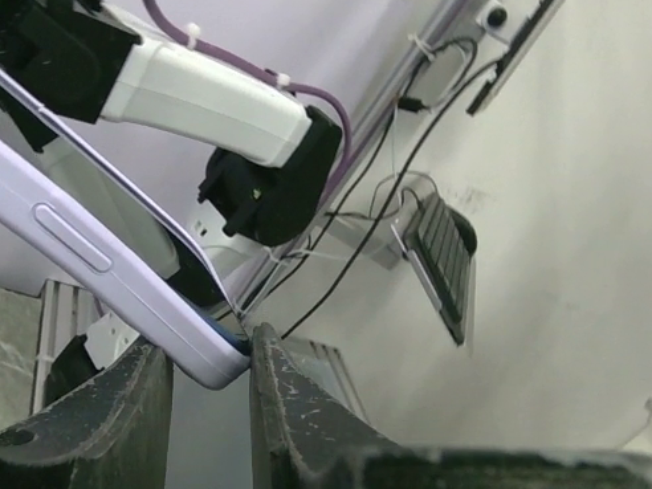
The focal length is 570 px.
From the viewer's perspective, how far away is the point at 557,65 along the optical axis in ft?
3.594

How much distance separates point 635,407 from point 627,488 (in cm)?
234.4

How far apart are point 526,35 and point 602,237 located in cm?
94.3

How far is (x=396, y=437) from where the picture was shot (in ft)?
5.579

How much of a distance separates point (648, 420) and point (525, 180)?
50.8cm

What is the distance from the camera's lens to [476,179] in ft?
3.901

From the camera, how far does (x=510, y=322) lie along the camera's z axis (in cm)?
155.3

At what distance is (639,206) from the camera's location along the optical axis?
142.9cm

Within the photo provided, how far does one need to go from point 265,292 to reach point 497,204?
23.26 inches

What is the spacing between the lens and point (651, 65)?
1174mm

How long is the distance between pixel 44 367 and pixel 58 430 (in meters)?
0.689

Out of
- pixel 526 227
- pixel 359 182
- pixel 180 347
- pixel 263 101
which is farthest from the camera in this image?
pixel 526 227

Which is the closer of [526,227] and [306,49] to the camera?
[306,49]

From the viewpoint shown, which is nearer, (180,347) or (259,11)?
(180,347)

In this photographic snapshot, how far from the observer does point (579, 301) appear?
159.7 centimetres

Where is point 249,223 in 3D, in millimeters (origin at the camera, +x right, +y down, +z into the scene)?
(-66, -18, 488)

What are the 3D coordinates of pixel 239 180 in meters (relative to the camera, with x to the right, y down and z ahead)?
(-0.076, -0.055, 0.490)

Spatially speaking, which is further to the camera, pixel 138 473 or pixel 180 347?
pixel 180 347

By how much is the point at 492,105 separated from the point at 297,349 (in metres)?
0.565

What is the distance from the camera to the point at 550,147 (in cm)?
121.6

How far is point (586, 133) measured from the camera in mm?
1224

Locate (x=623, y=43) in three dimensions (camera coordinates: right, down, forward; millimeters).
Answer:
(521, -357, 1118)

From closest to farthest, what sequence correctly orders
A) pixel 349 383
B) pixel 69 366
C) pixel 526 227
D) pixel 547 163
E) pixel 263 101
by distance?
pixel 263 101 < pixel 69 366 < pixel 349 383 < pixel 547 163 < pixel 526 227
